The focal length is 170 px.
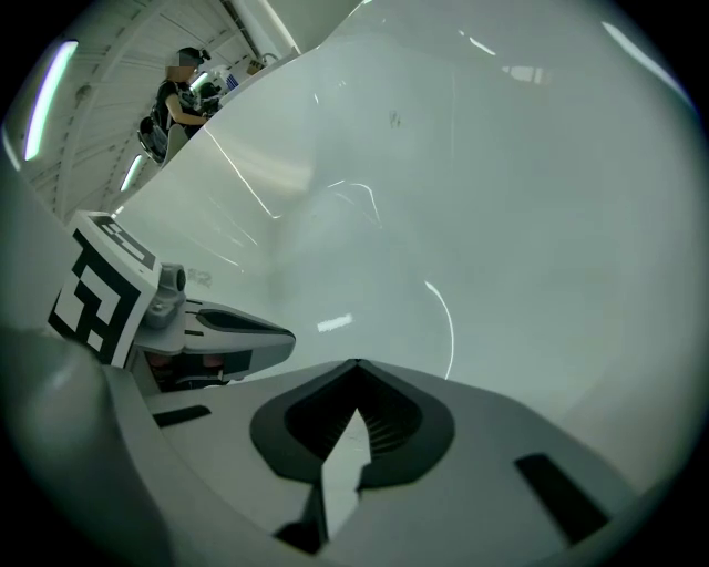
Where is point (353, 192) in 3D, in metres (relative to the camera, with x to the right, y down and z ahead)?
(-0.006, -0.265, 0.464)

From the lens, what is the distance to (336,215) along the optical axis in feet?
1.530

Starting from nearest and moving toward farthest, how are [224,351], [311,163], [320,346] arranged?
[224,351] → [320,346] → [311,163]

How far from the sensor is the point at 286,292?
415mm

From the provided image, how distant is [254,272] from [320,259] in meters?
0.227

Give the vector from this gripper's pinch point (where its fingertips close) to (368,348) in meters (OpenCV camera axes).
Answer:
(0.029, 0.067, 0.179)

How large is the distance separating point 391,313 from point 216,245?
562mm

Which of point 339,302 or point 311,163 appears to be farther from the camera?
point 311,163

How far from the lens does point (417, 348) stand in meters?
0.243

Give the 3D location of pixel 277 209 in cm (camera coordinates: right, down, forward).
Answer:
(-30.6, -27.8, 58.9)

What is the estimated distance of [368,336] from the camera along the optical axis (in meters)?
0.296

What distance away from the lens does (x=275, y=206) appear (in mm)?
590

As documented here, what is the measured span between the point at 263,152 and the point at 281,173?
0.418 ft

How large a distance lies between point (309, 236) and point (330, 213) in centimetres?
9.6

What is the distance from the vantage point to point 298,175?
59.2 cm

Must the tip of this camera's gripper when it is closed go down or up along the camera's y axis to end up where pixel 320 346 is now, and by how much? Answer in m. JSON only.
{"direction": "down", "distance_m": 0.080}

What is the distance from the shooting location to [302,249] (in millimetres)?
461

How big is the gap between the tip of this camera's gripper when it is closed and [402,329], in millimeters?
184

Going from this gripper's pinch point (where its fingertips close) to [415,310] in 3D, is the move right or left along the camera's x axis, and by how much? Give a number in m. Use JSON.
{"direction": "right", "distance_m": 0.104}

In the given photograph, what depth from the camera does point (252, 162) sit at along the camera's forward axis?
1.774ft

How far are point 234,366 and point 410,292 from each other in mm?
257

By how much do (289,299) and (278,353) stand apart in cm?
28.5

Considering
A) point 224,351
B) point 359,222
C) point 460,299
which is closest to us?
point 224,351

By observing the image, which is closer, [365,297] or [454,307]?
[454,307]

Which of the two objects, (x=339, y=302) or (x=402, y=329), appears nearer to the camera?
(x=402, y=329)

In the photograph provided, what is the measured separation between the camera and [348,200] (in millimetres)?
464

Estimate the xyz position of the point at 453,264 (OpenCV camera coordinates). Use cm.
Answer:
(14.6, -2.6, 23.0)
